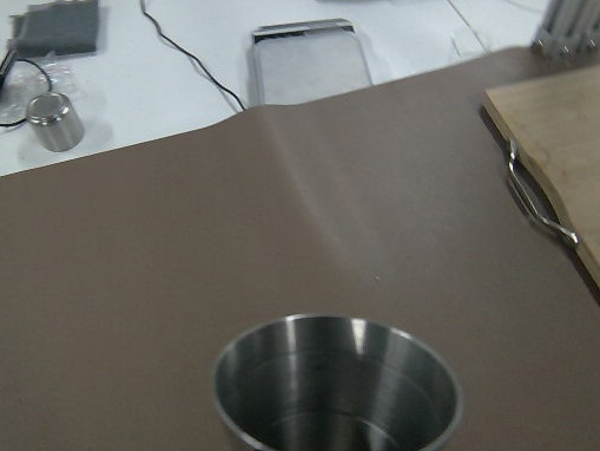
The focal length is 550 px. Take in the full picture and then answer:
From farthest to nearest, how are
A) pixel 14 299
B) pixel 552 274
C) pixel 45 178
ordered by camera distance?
pixel 45 178, pixel 552 274, pixel 14 299

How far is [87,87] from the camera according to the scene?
29.97 inches

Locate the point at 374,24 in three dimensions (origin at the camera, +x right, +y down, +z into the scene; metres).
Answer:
(0.115, -0.313, 0.862)

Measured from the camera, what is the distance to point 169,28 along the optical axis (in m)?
0.85

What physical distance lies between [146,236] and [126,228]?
22mm

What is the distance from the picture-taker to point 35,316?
1.451ft

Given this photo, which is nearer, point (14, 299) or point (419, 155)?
point (14, 299)

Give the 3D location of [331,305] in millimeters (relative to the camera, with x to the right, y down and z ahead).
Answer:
(26, 66, 457)

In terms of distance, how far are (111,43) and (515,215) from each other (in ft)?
2.08

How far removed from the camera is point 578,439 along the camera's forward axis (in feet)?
1.31

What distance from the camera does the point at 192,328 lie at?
1.447 feet

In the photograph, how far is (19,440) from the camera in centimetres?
38.5

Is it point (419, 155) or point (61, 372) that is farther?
point (419, 155)

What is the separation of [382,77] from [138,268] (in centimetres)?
43.4

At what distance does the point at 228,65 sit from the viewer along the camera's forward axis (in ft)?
2.62

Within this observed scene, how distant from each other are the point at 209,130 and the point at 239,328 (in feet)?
0.75

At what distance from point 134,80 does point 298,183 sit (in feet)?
1.23

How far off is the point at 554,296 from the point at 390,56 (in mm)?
474

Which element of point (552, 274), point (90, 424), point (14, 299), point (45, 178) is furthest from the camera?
point (45, 178)

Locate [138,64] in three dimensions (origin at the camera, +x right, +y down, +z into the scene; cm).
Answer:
(-23.7, -23.6, 79.5)

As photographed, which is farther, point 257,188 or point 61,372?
point 257,188

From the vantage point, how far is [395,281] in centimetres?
47.2

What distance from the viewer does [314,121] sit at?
0.58m
